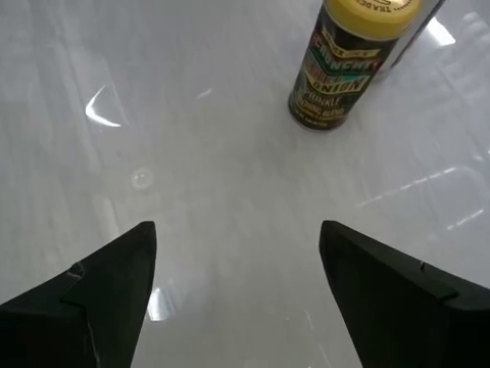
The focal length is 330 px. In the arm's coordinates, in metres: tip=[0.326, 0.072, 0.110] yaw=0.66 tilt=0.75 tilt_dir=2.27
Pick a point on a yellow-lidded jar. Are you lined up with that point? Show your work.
Yellow-lidded jar: at (349, 61)
Spot straight below the gripper: (238, 280)
Error right in the image ≈ 0.066 m
Error up in the image ≈ 0.116 m
Image right, in the arm's axes = (cos(yaw), sin(yaw)) = (cos(0.66), sin(0.66)) = (0.790, 0.613)
Image up, in the arm's axes = (-sin(yaw), cos(yaw)) = (-0.613, 0.790)
Move = error right × image right + error up × image up = 0.066 × (0.790, 0.613) + 0.116 × (-0.613, 0.790) = (-0.019, 0.132) m
Target = tip + move = (0.326, 0.072) + (-0.019, 0.132) = (0.307, 0.204) m
Length of the move = √((-0.019)² + 0.132²) = 0.133 m
Lined up (within 0.02 m)? 0.133 ≥ 0.02, so no
